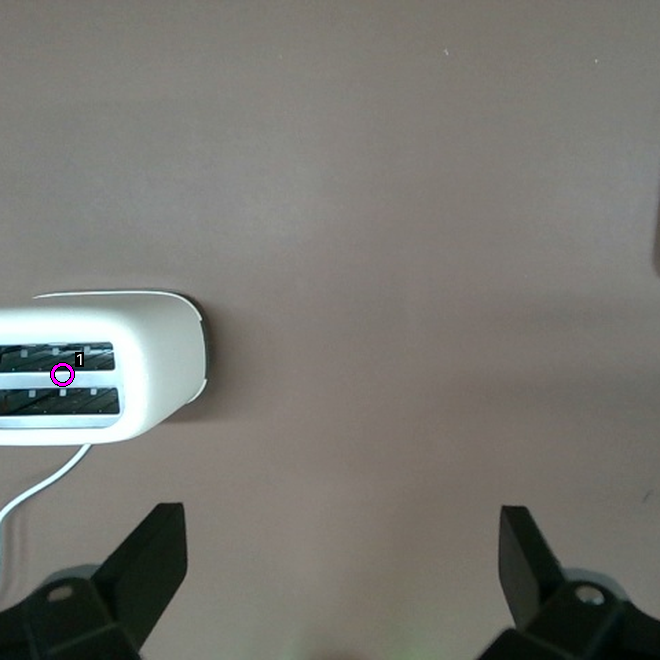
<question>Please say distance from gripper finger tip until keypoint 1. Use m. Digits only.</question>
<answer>0.440</answer>
